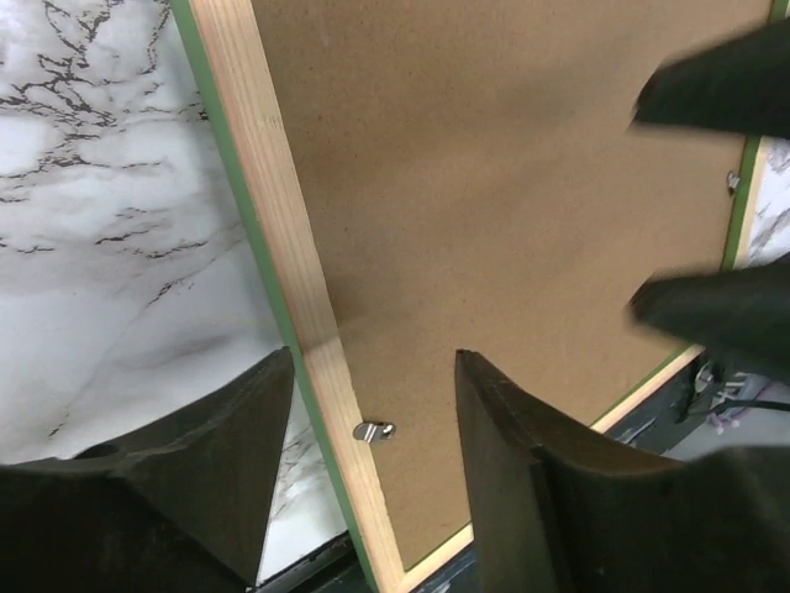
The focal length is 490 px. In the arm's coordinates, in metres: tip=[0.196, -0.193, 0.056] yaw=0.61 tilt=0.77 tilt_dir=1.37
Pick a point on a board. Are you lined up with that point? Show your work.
Board: pixel (478, 204)
Spot straight below the gripper: (336, 333)
Error right in the picture: about 0.069 m
Error up in the picture: about 0.037 m
Picture right, in the arm's axes = (cos(yaw), sin(yaw)) = (cos(0.61), sin(0.61)) = (0.820, 0.573)
Picture up, in the arm's axes = (-sin(yaw), cos(yaw)) = (-0.573, 0.820)
Move = error right * picture right + error up * picture up = 0.069 * (0.820, 0.573) + 0.037 * (-0.573, 0.820) = (0.035, 0.070) m
Goal = tip + move = (0.196, -0.193) + (0.035, 0.070) = (0.231, -0.123) m
Distance to move = sqrt(0.035^2 + 0.070^2) = 0.078 m
Lined up (within 0.02 m)? 0.078 >= 0.02, so no
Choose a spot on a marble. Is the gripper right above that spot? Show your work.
Marble: pixel (136, 309)
Spot straight below the gripper: (336, 333)
Error right in the picture: about -0.058 m
Error up in the picture: about 0.017 m
Picture right, in the arm's axes = (cos(yaw), sin(yaw)) = (cos(0.61), sin(0.61)) = (0.820, 0.573)
Picture up, in the arm's axes = (-sin(yaw), cos(yaw)) = (-0.573, 0.820)
Move = error right * picture right + error up * picture up = -0.058 * (0.820, 0.573) + 0.017 * (-0.573, 0.820) = (-0.057, -0.019) m
Goal = tip + move = (0.196, -0.193) + (-0.057, -0.019) = (0.139, -0.212) m
Distance to move = sqrt((-0.057)^2 + (-0.019)^2) = 0.060 m
Lined up (within 0.02 m)? 0.060 >= 0.02, so no
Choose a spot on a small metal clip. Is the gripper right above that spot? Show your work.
Small metal clip: pixel (368, 431)
Spot straight below the gripper: (336, 333)
Error right in the picture: about 0.013 m
Error up in the picture: about -0.047 m
Picture right, in the arm's axes = (cos(yaw), sin(yaw)) = (cos(0.61), sin(0.61)) = (0.820, 0.573)
Picture up, in the arm's axes = (-sin(yaw), cos(yaw)) = (-0.573, 0.820)
Move = error right * picture right + error up * picture up = 0.013 * (0.820, 0.573) + (-0.047) * (-0.573, 0.820) = (0.038, -0.031) m
Goal = tip + move = (0.196, -0.193) + (0.038, -0.031) = (0.234, -0.224) m
Distance to move = sqrt(0.038^2 + (-0.031)^2) = 0.049 m
Lined up (within 0.02 m)? 0.049 >= 0.02, so no
